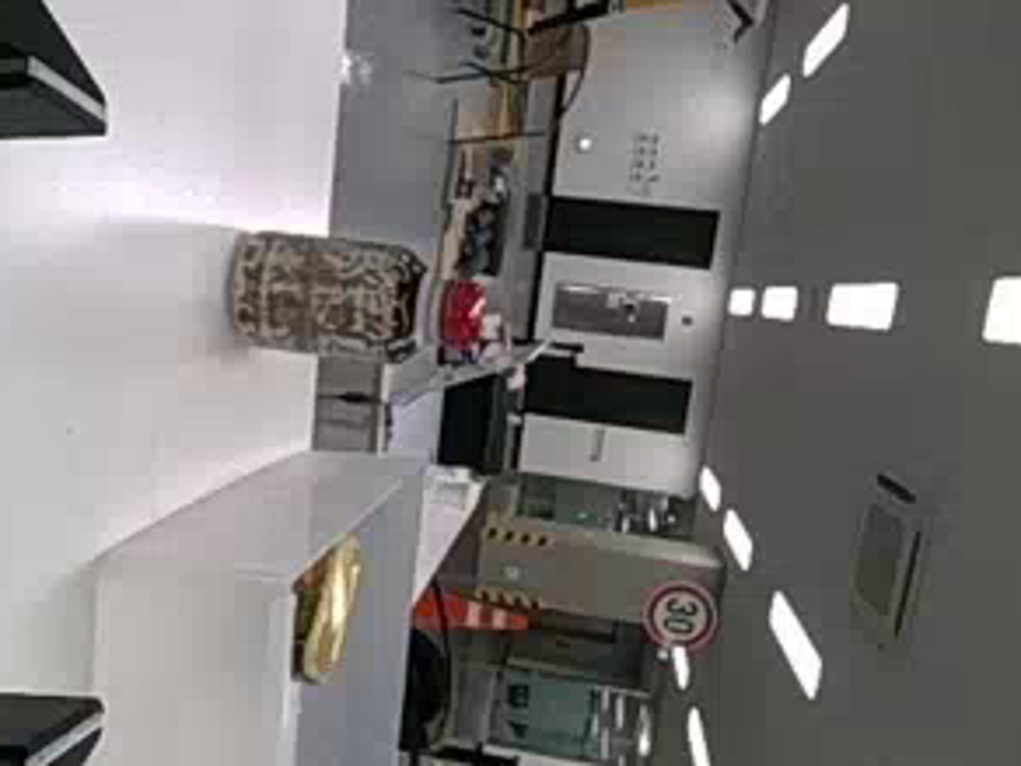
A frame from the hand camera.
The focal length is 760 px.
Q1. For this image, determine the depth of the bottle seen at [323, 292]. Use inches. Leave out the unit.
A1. 15.5

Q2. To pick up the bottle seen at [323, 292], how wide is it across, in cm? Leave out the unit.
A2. 6.0

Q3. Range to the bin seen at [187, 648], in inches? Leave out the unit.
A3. 12.5

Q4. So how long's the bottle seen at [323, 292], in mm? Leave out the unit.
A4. 104

